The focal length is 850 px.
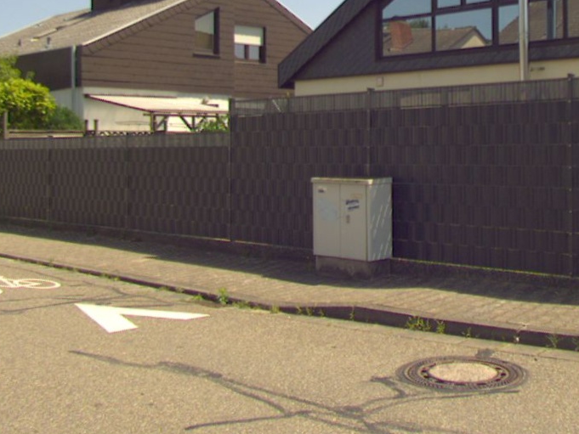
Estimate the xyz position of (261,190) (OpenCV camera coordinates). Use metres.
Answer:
(-0.34, -0.33, 10.89)

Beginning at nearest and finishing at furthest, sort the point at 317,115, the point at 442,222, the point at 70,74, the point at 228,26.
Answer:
the point at 442,222
the point at 317,115
the point at 70,74
the point at 228,26

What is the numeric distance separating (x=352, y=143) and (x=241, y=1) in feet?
67.3

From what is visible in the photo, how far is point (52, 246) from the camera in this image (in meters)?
11.8

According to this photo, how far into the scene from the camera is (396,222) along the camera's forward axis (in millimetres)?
9125

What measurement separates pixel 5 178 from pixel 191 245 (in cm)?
654

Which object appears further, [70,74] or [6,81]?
[70,74]

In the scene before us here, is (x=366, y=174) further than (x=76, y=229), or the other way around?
(x=76, y=229)

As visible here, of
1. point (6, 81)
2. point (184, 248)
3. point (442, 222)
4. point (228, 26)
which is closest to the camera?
point (442, 222)

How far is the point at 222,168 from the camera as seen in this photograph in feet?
37.6

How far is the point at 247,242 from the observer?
1103cm

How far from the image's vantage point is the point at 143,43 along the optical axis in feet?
81.7

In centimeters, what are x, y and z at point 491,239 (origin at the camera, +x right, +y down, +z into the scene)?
(199, 22, 828)

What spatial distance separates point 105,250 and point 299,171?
9.35ft

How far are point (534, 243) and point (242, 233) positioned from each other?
423 centimetres

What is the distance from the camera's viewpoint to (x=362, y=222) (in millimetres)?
8950

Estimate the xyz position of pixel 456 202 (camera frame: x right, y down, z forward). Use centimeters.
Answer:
(172, -14, 864)

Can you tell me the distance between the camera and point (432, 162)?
28.8 feet

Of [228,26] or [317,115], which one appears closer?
[317,115]

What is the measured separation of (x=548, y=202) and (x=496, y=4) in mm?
9282

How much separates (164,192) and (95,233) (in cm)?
137

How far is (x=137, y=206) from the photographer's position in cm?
1305

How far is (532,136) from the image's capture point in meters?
7.84
